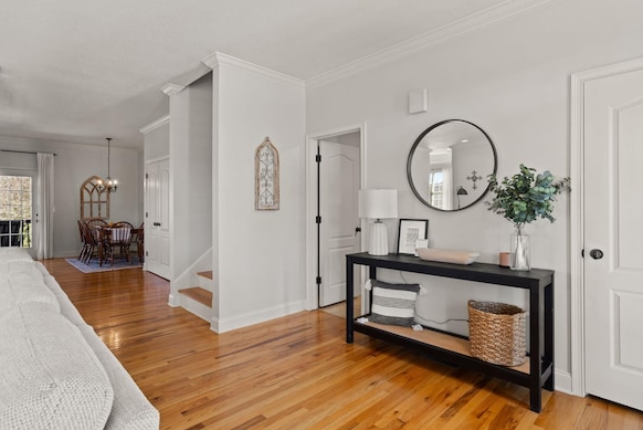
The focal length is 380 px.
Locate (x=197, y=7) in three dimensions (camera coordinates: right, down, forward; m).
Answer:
(-0.88, -1.46, 2.64)

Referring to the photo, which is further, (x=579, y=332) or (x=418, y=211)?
(x=418, y=211)

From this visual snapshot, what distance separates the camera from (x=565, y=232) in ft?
8.09

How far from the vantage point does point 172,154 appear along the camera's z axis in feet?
14.8

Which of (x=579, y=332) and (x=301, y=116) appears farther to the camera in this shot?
(x=301, y=116)

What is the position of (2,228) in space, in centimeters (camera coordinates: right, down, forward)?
(-644, 27, 756)

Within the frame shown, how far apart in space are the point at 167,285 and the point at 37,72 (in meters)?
3.15

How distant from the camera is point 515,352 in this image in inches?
94.6

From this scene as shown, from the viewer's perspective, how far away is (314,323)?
3834 mm

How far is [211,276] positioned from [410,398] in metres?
2.79

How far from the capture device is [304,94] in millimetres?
4270

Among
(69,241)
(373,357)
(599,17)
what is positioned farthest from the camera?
(69,241)

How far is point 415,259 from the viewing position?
3041 mm

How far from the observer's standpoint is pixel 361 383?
102 inches

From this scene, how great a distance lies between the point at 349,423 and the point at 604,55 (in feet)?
8.55

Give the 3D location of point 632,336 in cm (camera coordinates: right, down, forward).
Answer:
(179, 70, 224)

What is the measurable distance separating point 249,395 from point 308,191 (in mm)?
2317

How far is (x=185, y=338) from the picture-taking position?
3.39 metres

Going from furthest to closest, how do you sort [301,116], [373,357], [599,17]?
[301,116] > [373,357] > [599,17]

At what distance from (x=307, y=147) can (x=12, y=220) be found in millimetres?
7105

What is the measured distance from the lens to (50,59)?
3527 millimetres

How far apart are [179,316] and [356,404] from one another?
2470 millimetres

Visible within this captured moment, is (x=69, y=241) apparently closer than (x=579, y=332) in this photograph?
No
